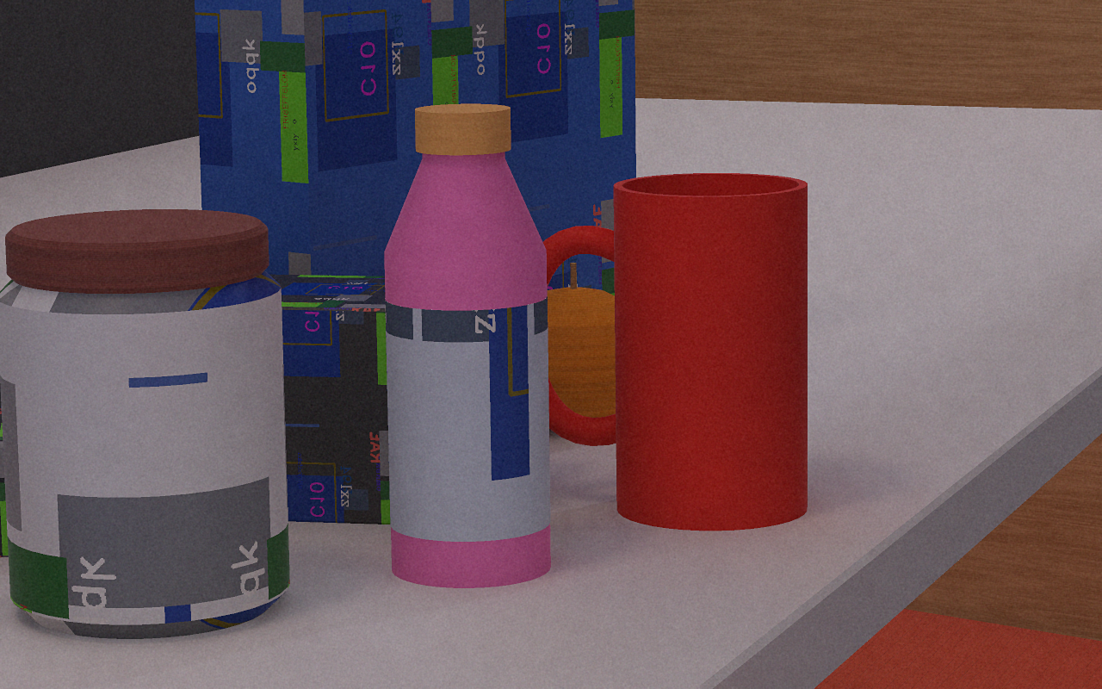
| the jar at pixel (143, 422) camera range (metres) | 0.868 |
| straight-line distance the bottle at pixel (467, 363) to the jar at pixel (143, 422) (metres) | 0.110 |
| point (785, 235) range from camera (metres) | 1.000 |
| the bottle at pixel (467, 363) z distance from camera (metres) | 0.925 |
| camera range to the mug at pixel (703, 349) (metres) | 0.997 |
| depth reading for point (640, 34) (metres) | 4.230 |
| camera depth of point (34, 500) (metres) | 0.883 |
| point (975, 617) depth estimate (metres) | 4.051 |
